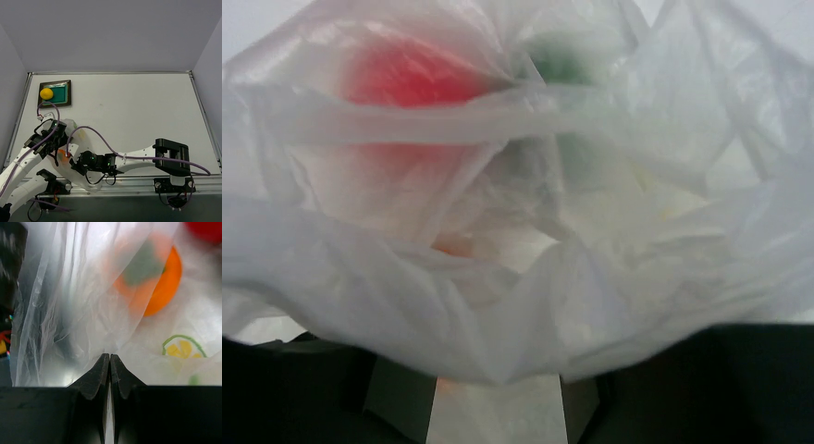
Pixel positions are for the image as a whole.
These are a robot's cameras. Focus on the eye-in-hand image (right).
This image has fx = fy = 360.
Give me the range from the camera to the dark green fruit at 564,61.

Approx. 22.0cm

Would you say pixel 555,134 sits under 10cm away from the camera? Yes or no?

No

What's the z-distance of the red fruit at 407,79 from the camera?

Approx. 20.5cm

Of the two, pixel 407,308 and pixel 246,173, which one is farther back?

Pixel 246,173

